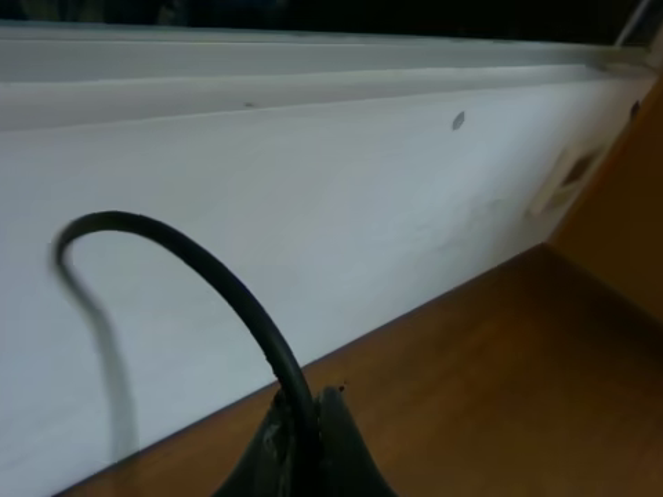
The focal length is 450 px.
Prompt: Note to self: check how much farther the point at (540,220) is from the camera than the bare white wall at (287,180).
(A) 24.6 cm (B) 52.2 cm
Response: B

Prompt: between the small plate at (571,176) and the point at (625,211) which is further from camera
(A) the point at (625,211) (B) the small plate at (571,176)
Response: A

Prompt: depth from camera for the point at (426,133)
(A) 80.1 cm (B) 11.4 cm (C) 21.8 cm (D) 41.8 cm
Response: D

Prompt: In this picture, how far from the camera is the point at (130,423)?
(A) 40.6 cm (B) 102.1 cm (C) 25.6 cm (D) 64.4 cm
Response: A

